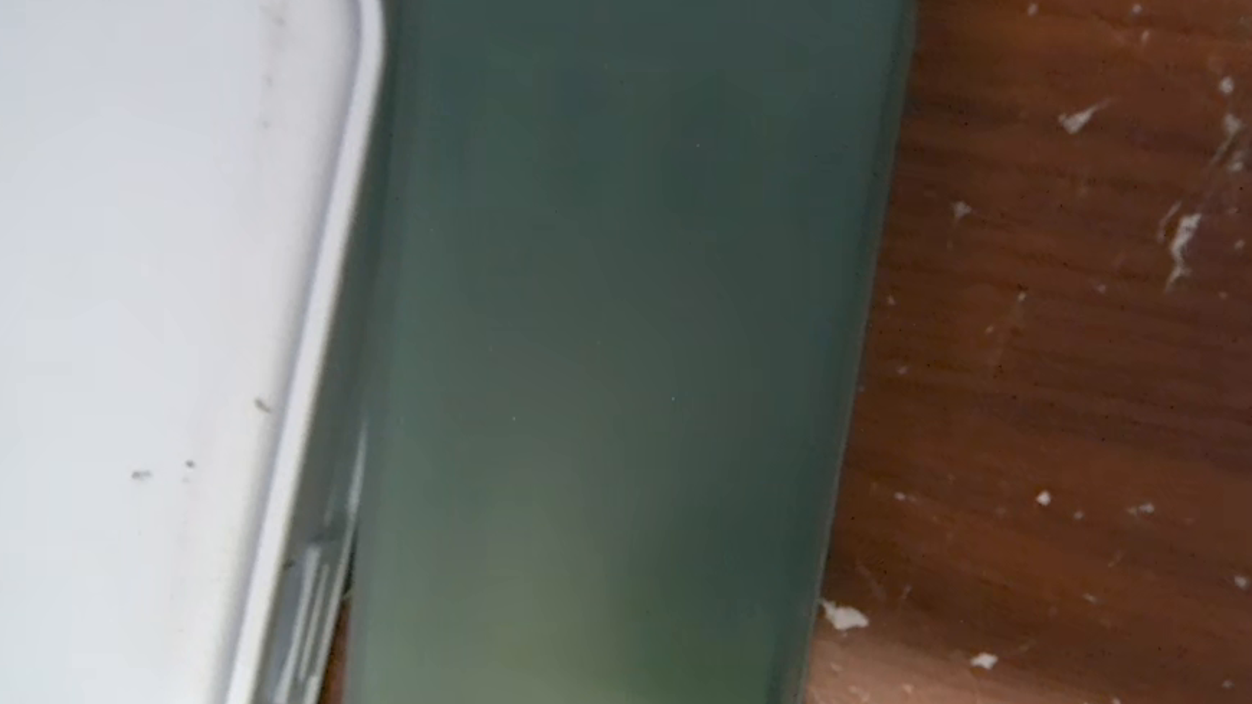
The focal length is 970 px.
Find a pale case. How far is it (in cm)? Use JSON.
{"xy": [66, 447], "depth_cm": 15.3}
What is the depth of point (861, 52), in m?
0.12
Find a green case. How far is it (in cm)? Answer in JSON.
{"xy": [592, 475], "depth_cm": 13.9}
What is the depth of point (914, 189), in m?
0.15
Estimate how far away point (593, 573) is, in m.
0.14
